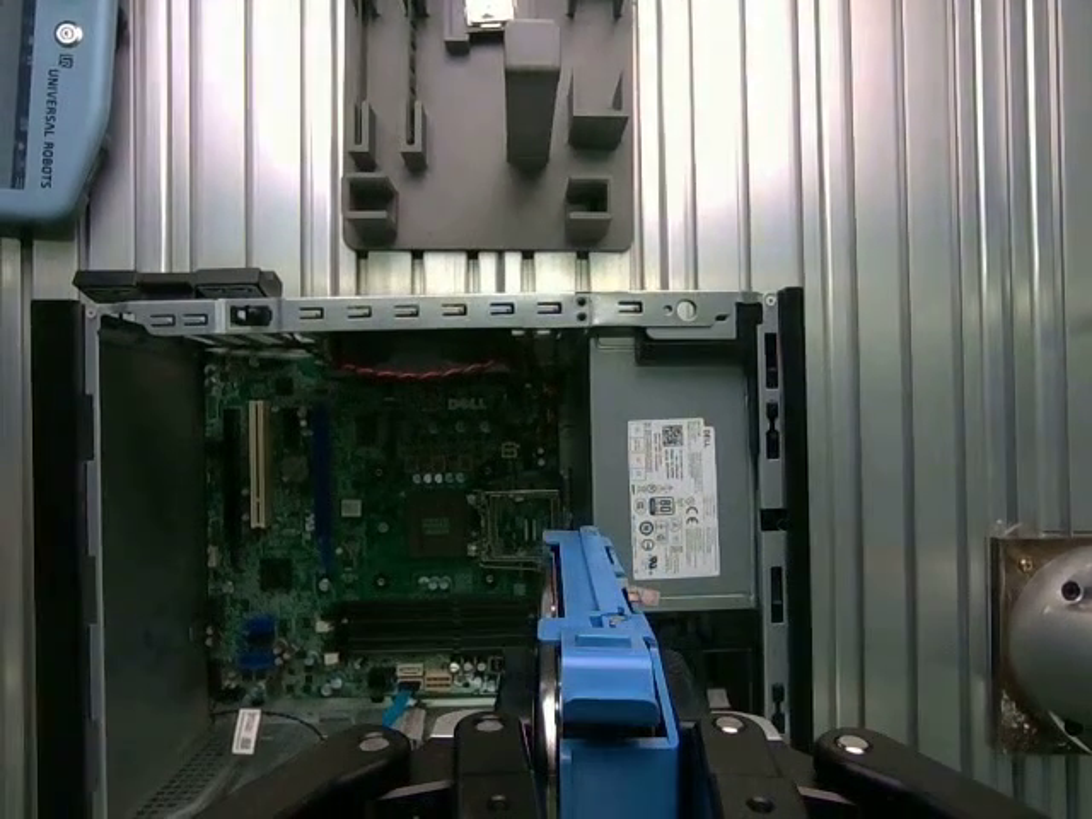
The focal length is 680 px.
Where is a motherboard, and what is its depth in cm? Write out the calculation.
Location: (384, 499)
Edge pixels: (209, 526), (563, 524)
Size in pixels = sqrt((563 - 209)^2 + (526 - 524)^2) = 354 px
True size: about 24.2 cm
Distance from the camera = focal length * true size / size in pixels = 680 * 24.2 / 354 = 46.5 cm
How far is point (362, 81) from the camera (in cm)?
47.3
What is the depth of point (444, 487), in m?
0.464
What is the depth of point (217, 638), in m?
0.457
